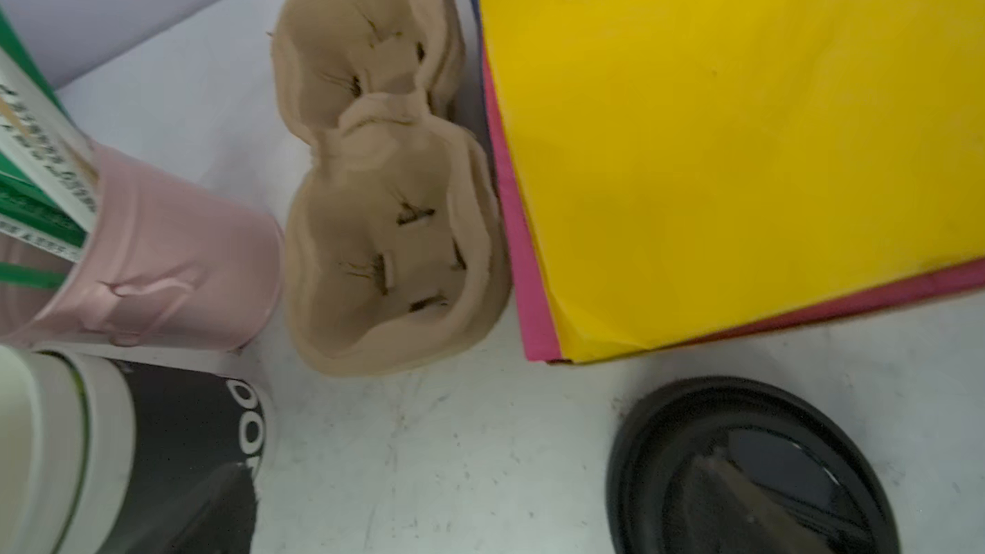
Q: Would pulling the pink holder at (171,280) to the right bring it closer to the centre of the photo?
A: yes
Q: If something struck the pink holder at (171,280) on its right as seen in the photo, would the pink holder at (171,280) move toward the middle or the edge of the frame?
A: the edge
